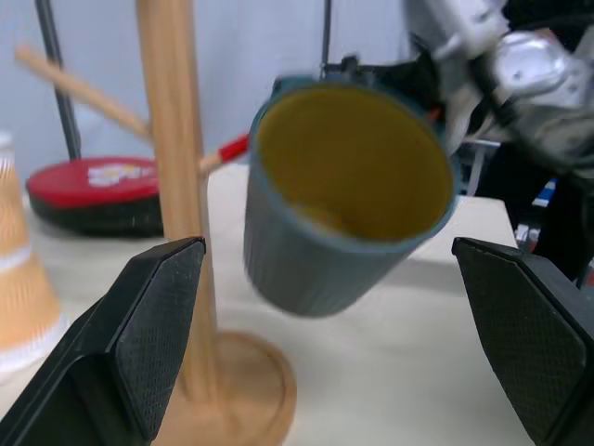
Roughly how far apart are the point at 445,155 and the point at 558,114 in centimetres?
15.1

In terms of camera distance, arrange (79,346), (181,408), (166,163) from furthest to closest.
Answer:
(181,408), (166,163), (79,346)

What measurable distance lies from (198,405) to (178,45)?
0.219 m

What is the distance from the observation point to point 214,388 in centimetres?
24.8

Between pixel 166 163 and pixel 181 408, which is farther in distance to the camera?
pixel 181 408

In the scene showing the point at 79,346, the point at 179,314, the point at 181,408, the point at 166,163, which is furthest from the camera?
the point at 181,408

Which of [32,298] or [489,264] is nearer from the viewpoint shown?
[489,264]

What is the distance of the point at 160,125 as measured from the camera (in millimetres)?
178

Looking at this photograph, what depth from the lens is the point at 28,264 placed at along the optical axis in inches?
11.37

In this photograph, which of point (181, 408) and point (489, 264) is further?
point (181, 408)

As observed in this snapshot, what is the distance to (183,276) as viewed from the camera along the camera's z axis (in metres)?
0.086

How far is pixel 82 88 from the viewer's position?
182 mm

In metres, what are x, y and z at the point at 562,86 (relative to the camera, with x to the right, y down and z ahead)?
(0.174, -0.090, 0.238)

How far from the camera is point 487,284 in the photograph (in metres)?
0.084

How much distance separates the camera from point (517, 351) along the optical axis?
0.234ft

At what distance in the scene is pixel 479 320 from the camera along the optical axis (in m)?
0.087

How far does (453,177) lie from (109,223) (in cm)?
44.8

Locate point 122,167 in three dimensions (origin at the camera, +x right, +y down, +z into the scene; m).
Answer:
(-0.275, -0.088, 0.577)

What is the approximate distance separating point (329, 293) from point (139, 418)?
0.112 m

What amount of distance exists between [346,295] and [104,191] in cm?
41.4

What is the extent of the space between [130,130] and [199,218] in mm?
56

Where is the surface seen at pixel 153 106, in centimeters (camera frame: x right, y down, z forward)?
(-6.9, -5.6, 17.5)

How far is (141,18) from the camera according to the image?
0.527 feet
